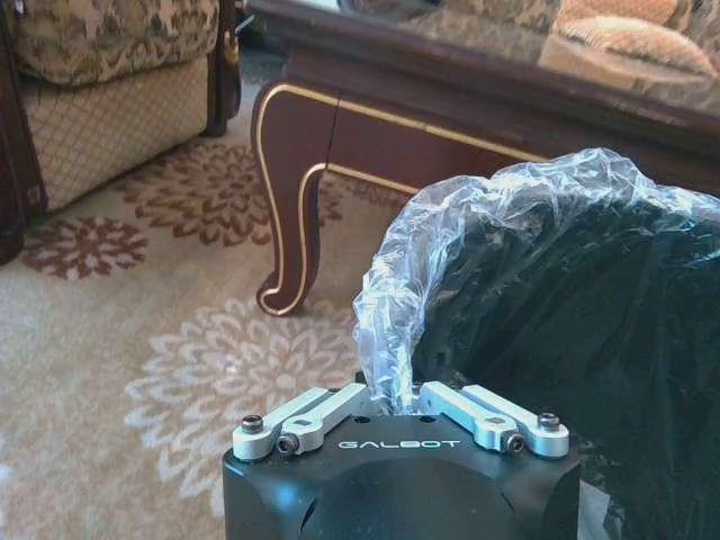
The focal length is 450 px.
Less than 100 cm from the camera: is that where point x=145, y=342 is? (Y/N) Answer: Y
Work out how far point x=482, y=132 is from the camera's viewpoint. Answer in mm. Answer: about 573 mm
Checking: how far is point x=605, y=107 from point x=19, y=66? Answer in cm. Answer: about 88.2 cm
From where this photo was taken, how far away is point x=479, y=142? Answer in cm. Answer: about 58.1 cm
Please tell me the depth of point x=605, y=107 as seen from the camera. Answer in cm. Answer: about 50.5 cm
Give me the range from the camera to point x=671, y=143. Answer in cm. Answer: about 52.0 cm
